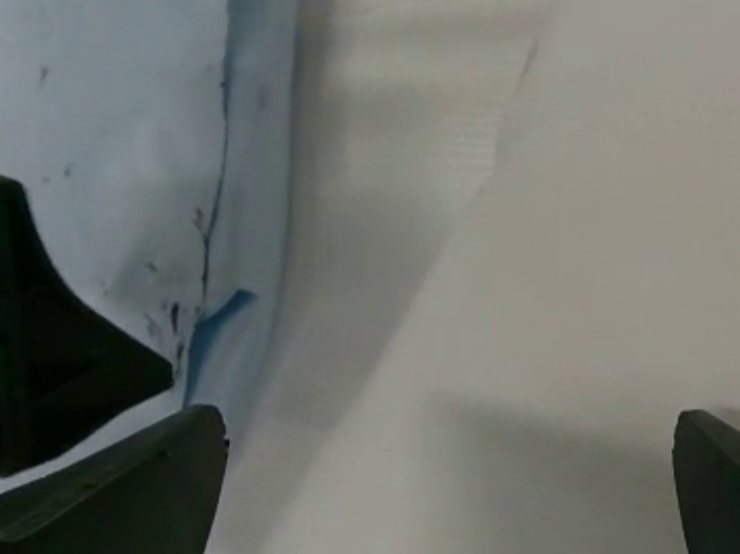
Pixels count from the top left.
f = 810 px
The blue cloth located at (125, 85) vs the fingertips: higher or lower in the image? higher
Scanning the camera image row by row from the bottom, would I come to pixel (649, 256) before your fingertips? no
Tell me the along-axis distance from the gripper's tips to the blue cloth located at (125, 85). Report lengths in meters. 0.253 meters
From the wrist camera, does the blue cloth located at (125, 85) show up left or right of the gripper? left
